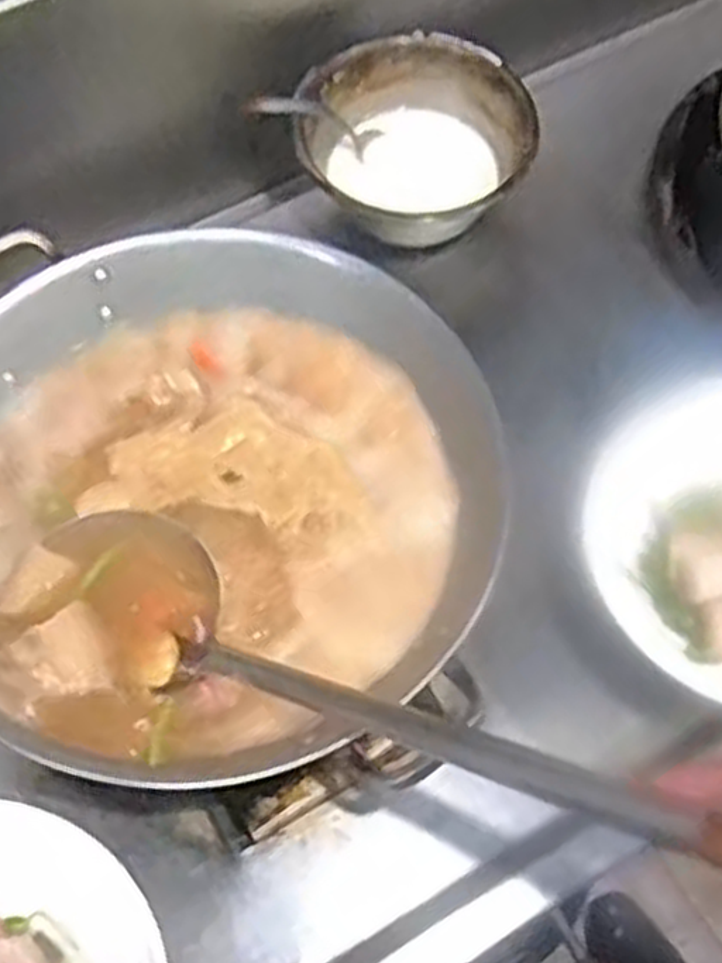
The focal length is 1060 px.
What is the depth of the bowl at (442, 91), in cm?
81.0
